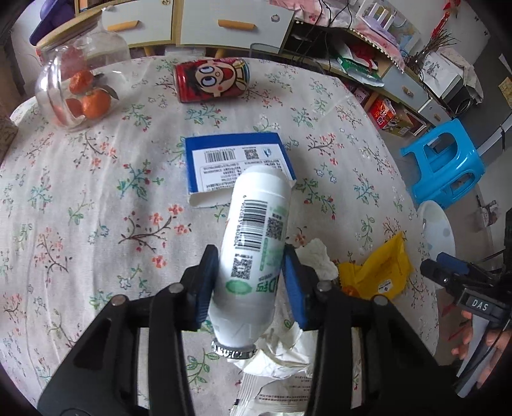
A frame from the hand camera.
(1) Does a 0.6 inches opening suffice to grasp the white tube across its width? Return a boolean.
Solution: False
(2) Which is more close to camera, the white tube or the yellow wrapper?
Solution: The white tube.
